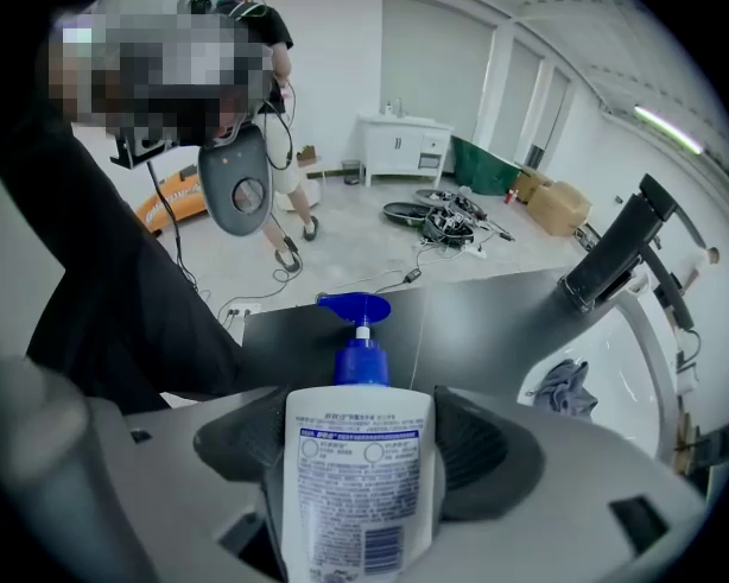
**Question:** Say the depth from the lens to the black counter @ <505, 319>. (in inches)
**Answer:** 5.6 inches

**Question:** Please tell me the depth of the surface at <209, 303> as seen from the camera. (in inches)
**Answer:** 40.5 inches

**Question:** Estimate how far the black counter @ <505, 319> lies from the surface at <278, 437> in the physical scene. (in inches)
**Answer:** 7.6 inches

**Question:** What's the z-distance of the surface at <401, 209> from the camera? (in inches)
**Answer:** 62.8 inches

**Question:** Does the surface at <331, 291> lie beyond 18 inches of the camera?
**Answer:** Yep

